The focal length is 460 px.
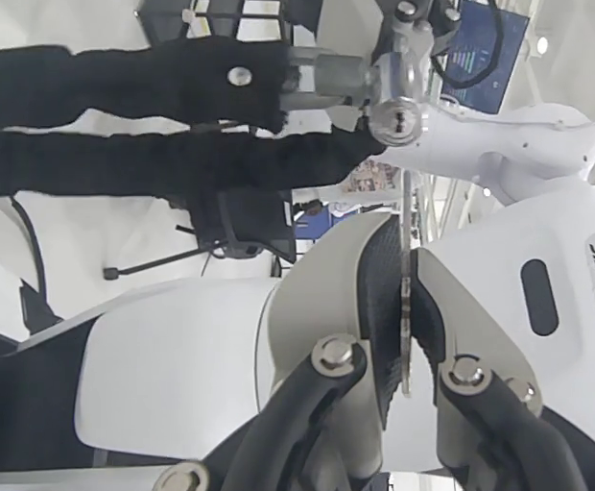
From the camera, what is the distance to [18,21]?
14.82 inches

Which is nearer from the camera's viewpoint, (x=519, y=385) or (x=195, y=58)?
(x=519, y=385)

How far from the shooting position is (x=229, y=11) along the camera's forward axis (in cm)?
253.6

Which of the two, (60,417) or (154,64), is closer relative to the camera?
(154,64)

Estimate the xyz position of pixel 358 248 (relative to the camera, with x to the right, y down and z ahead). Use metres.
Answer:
(0.014, 0.001, 0.105)

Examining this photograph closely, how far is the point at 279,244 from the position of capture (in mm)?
1969

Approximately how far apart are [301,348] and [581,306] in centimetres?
31.0

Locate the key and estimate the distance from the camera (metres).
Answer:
(406,309), 0.110 metres

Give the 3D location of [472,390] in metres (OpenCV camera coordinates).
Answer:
(0.030, 0.025, 0.075)

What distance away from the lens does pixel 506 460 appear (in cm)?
6.6

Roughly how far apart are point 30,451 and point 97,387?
28.5 cm

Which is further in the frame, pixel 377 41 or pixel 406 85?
pixel 377 41

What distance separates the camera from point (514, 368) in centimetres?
8.4

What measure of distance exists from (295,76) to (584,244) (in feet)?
0.986

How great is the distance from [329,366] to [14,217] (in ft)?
5.523

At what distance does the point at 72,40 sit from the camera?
5.919 ft

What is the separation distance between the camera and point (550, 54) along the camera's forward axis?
4.620 m

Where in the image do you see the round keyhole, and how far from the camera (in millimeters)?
(398,120), 146 millimeters

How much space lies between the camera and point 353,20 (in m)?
0.182
